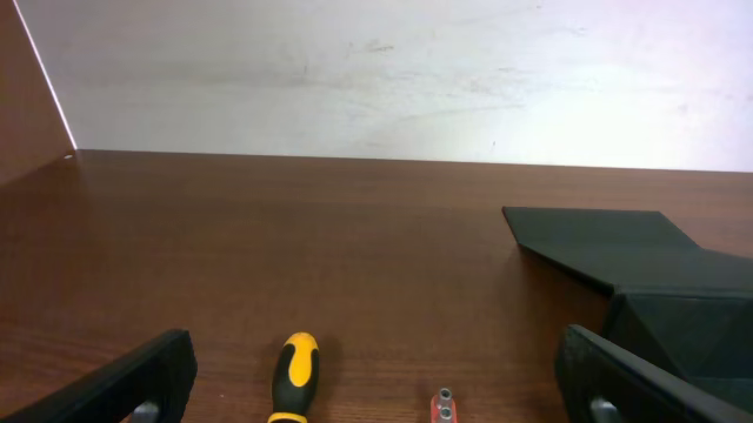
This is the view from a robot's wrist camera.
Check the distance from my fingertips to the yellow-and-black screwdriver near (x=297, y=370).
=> 17.6 centimeters.
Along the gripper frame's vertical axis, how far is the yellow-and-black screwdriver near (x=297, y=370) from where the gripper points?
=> Down 13.0 centimeters.
